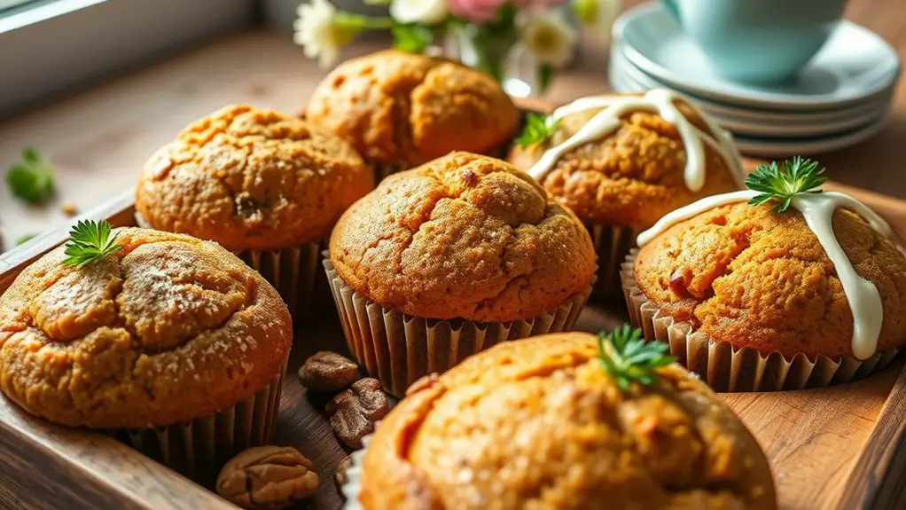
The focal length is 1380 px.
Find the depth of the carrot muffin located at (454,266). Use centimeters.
Around 36.5 centimeters.
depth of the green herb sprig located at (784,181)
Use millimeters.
Estimated at 384 millimeters.
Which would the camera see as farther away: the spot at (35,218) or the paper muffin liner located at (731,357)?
The spot at (35,218) is deeper.
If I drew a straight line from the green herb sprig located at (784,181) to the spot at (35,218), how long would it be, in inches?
Somewhere around 9.6 inches.
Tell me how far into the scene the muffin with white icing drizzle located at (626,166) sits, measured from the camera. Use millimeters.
I'd say 419 millimeters.
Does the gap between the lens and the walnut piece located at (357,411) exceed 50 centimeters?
No
